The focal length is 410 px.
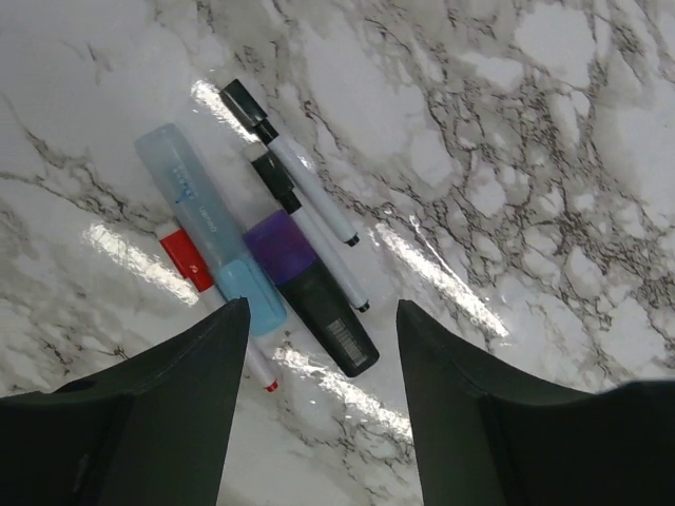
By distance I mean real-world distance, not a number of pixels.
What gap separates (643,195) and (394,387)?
0.686ft

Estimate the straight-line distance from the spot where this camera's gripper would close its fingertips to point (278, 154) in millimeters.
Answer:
101

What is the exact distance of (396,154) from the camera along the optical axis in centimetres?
23.4

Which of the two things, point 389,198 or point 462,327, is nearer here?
point 389,198

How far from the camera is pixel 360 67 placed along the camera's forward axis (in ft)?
0.726

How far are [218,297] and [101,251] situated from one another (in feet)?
0.211

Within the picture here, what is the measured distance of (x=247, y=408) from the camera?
0.804 feet

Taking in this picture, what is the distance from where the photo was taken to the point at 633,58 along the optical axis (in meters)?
0.252

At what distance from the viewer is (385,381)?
260mm

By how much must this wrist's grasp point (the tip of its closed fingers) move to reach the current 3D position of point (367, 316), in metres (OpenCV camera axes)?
(0.023, 0.017, 0.101)

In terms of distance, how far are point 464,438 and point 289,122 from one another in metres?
0.188

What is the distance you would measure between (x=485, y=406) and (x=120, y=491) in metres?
0.060

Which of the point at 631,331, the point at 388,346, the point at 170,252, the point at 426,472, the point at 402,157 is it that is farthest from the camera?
the point at 631,331

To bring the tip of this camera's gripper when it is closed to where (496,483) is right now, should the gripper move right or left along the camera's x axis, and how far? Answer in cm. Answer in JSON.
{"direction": "right", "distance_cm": 3.0}

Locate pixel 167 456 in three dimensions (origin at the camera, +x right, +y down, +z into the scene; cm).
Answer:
(-3.4, 3.9, 8.0)

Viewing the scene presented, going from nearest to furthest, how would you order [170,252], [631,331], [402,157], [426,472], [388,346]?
[426,472], [170,252], [402,157], [388,346], [631,331]

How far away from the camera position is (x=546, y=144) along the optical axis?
0.252 meters

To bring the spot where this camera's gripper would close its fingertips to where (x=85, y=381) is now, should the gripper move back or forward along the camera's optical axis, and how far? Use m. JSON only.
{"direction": "back", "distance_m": 0.070}

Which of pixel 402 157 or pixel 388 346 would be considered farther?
pixel 388 346

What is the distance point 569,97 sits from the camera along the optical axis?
24.9cm

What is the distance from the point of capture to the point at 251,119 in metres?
0.206

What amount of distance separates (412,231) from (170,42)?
161 mm

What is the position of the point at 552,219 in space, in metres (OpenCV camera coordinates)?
(0.135, -0.024, 0.262)

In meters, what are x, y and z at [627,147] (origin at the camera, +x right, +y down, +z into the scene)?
(0.185, -0.072, 0.263)

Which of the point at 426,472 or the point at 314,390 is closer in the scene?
the point at 426,472

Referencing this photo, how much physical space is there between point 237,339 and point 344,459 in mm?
172

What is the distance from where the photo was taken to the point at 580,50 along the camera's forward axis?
9.62 inches
